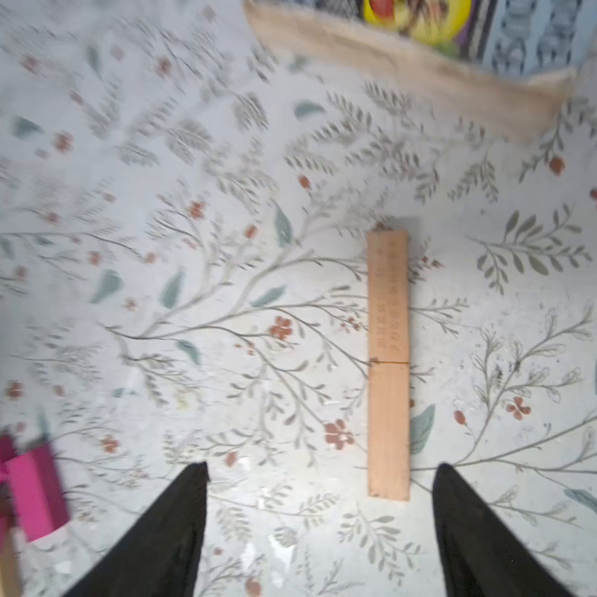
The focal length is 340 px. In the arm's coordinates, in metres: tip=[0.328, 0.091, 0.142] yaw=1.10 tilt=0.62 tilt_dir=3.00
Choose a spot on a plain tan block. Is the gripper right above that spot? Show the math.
Plain tan block: at (388, 403)
Where the gripper would land: (366, 405)
Gap right in the image ≈ 0.013 m
Gap up in the image ≈ 0.002 m
Image right, in the arm's axes = (cos(yaw), sin(yaw)) = (cos(1.10), sin(1.10)) = (0.454, 0.891)
Image up, in the arm's axes = (-sin(yaw), cos(yaw)) = (-0.891, 0.454)
Move = gap right × image right + gap up × image up = 0.013 × (0.454, 0.891) + 0.002 × (-0.891, 0.454) = (0.004, 0.012) m
New position = tip + move = (0.328, 0.091) + (0.004, 0.012) = (0.332, 0.103) m
Distance to move = √(0.004² + 0.012²) = 0.013 m
Lined up (within 0.02 m)? 0.013 < 0.02, so yes
